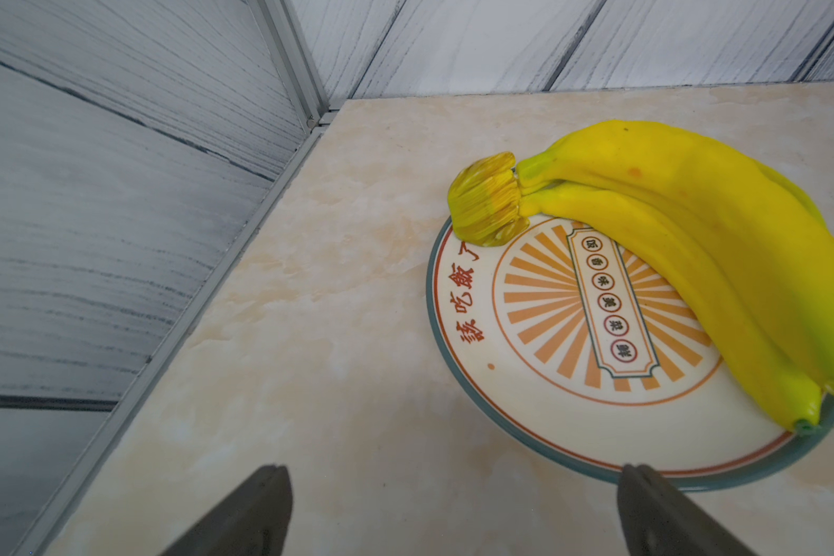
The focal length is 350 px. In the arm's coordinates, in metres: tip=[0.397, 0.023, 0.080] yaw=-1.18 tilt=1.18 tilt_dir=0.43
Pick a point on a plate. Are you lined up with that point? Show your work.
Plate: at (576, 346)
Going straight down, the gripper lands at: (456, 512)
Error right in the picture ≈ 0.064 m
Error up in the picture ≈ 0.064 m
Picture right, in the arm's axes = (cos(yaw), sin(yaw)) = (cos(-1.18), sin(-1.18)) = (0.381, -0.925)
Picture up, in the arm's axes = (-sin(yaw), cos(yaw)) = (0.925, 0.381)
Move = error right · picture right + error up · picture up = 0.064 · (0.381, -0.925) + 0.064 · (0.925, 0.381) = (0.084, -0.035) m
New position = tip + move = (0.397, 0.023) + (0.084, -0.035) = (0.481, -0.012) m
Distance to move = √(0.084² + (-0.035)²) = 0.091 m
Lined up (within 0.02 m)? 0.091 ≥ 0.02, so no
